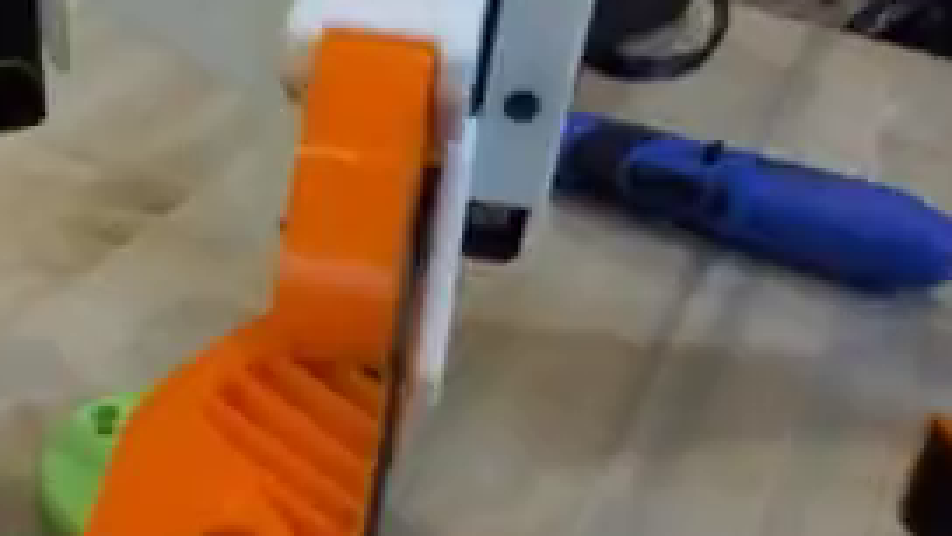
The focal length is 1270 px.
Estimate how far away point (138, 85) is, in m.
0.686
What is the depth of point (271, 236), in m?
0.571
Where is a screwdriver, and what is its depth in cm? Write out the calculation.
Position in the image: (820, 222)
Endpoints: (770, 260), (800, 167)
Span in the image = √((800 − 770)² + (260 − 167)²) = 98 px
True span ≈ 4.4 cm
Depth = focal length × true span ÷ span in the image = 1270 × 4.4 ÷ 98 = 57.0 cm
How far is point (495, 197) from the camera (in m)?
0.285
